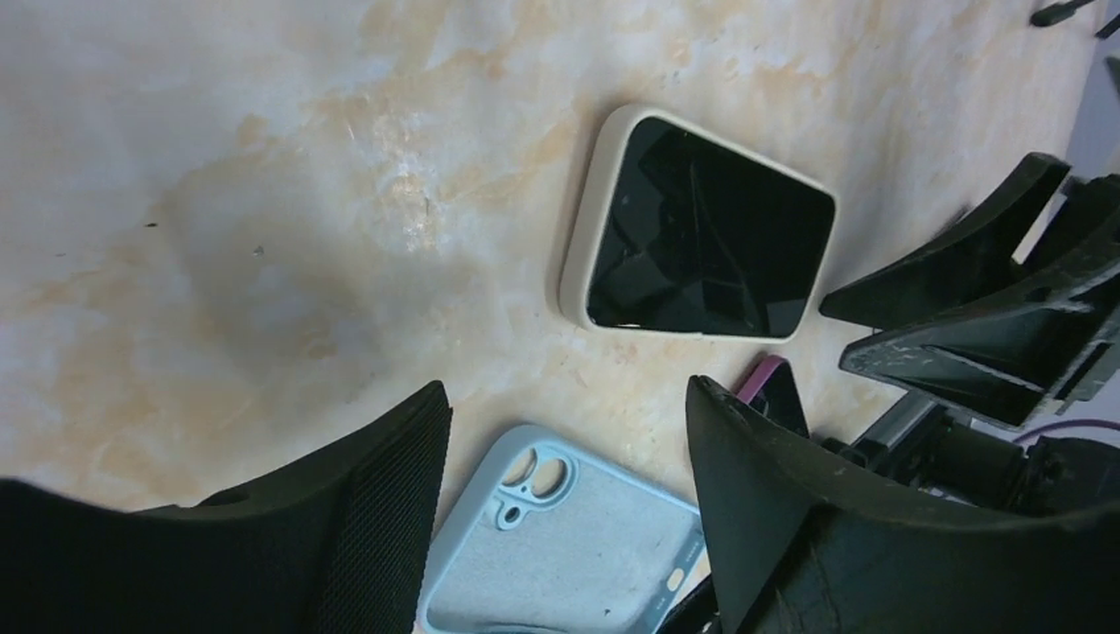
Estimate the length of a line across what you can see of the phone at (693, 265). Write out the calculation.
Actual size ≈ 7.2 cm
Opposite edges: (676, 334), (725, 142)
Size in pixels = √((725 − 676)² + (334 − 142)²) = 198 px
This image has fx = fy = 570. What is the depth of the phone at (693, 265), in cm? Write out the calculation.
Depth = focal length × actual size / size in pixels = 570 × 7.2 / 198 = 20.7 cm
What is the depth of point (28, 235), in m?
0.104
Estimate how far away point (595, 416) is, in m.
0.220
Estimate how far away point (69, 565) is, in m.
0.039
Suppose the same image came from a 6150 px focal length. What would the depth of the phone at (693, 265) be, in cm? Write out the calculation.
Depth = focal length × actual size / size in pixels = 6150 × 7.2 / 198 = 223.6 cm
